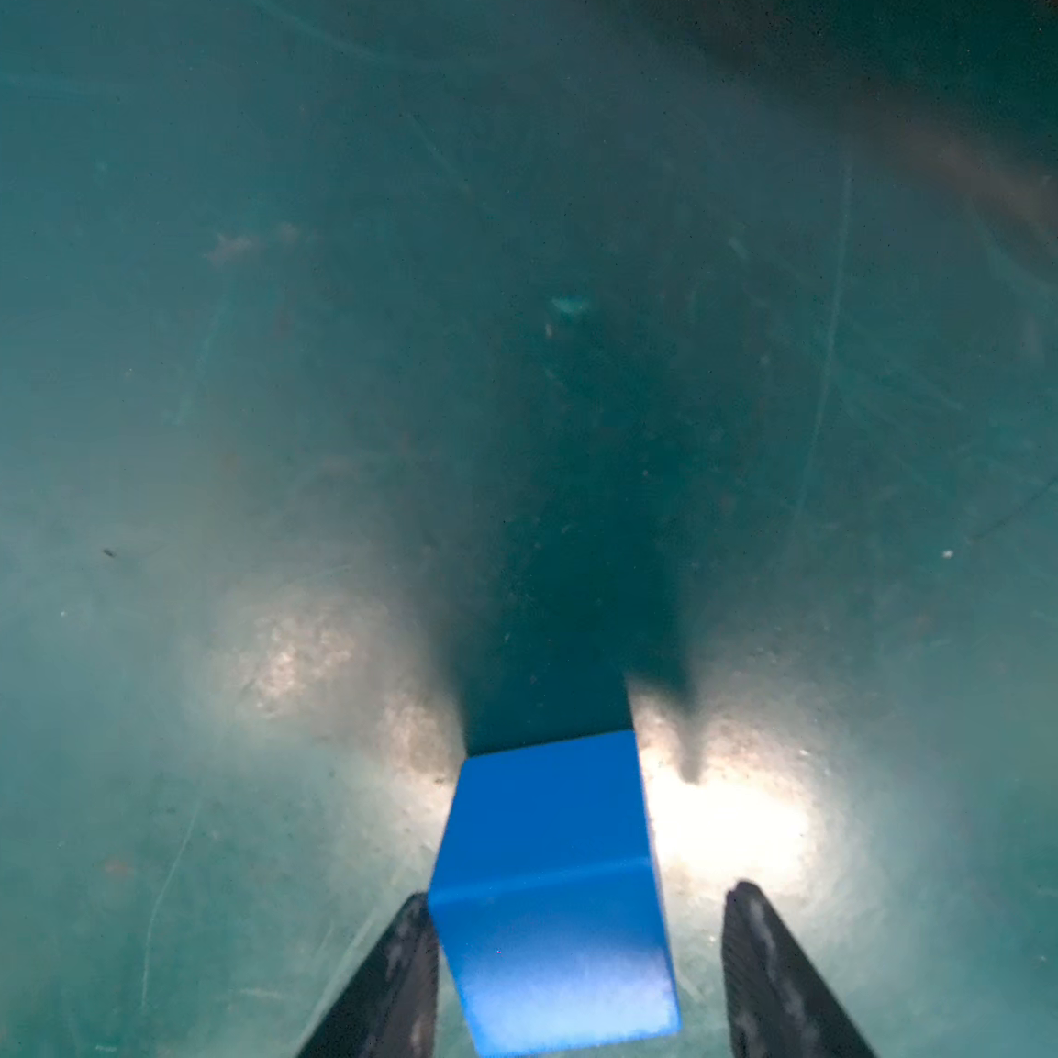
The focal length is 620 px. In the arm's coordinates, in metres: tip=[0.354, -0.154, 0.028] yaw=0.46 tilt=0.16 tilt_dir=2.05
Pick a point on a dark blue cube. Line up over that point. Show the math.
Dark blue cube: pixel (553, 891)
Where the gripper would land: (572, 916)
Gap right in the picture ≈ -0.003 m
Gap up in the picture ≈ 0.014 m
Picture right, in the arm's axes = (cos(yaw), sin(yaw)) = (cos(0.46), sin(0.46)) = (0.896, 0.444)
Picture up, in the arm's axes = (-sin(yaw), cos(yaw)) = (-0.444, 0.896)
Move = gap right × picture right + gap up × picture up = -0.003 × (0.896, 0.444) + 0.014 × (-0.444, 0.896) = (-0.009, 0.011) m
New position = tip + move = (0.354, -0.154) + (-0.009, 0.011) = (0.345, -0.143) m
Distance to move = √((-0.009)² + 0.011²) = 0.014 m
Lined up to begin with (within 0.02 m)? 0.014 < 0.02, so yes
